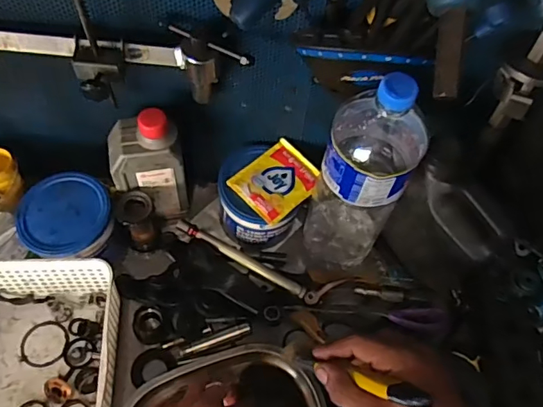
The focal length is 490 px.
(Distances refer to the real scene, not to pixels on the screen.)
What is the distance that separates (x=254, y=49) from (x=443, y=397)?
361 millimetres

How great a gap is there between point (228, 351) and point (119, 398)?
0.128 meters

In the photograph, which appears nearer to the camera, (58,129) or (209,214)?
(58,129)

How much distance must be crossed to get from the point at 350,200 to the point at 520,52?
0.664 feet

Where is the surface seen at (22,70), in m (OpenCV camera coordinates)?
(-0.259, -0.138, 0.512)

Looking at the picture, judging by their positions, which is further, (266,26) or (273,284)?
(273,284)

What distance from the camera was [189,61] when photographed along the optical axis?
467mm

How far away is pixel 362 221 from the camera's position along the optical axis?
2.142 feet

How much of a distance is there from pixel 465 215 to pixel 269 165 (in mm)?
232

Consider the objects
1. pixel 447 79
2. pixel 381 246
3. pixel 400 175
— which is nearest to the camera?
pixel 447 79

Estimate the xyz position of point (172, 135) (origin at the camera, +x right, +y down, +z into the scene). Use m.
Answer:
(-0.106, -0.073, 0.532)

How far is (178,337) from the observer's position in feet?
1.895

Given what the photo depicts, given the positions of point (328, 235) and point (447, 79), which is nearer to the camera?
point (447, 79)

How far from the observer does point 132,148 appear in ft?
1.729

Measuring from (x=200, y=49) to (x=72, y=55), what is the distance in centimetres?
11.8

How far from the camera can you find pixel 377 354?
419 mm

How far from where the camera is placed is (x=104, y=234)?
0.555 m

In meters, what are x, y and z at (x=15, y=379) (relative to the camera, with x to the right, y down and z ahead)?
(-0.284, 0.195, 0.548)

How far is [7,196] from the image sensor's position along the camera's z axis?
569 mm

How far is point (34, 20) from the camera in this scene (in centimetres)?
46.5

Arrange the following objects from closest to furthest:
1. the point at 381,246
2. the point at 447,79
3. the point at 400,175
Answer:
the point at 447,79, the point at 400,175, the point at 381,246

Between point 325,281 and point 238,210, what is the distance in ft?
0.482

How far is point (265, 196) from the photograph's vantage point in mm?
576
